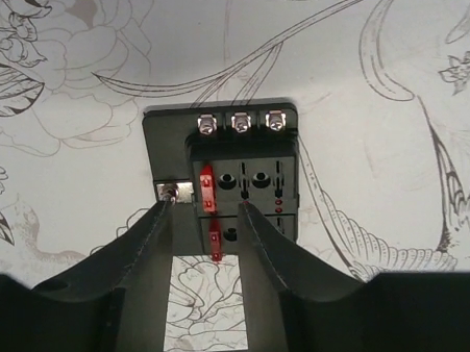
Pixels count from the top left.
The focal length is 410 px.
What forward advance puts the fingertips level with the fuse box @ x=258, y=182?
1.1 in
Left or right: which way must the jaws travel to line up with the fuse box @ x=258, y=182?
right
